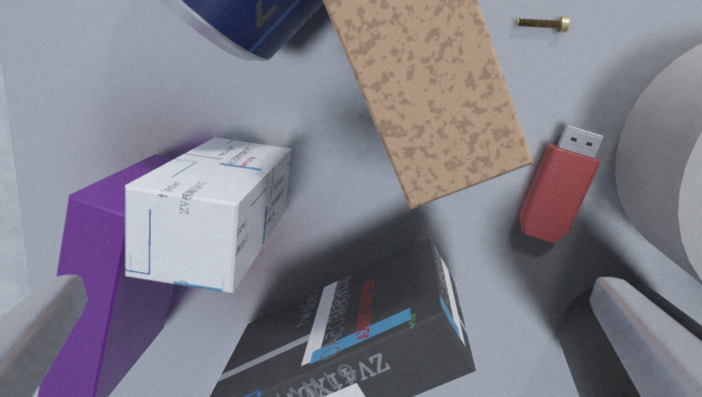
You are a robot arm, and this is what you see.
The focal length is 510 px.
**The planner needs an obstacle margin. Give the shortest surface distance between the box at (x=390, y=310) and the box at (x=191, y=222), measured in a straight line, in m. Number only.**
0.04

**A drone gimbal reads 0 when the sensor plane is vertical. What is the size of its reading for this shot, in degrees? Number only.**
72

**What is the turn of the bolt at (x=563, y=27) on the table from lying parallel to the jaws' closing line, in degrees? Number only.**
2

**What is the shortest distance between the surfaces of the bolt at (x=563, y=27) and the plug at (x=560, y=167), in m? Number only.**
0.03

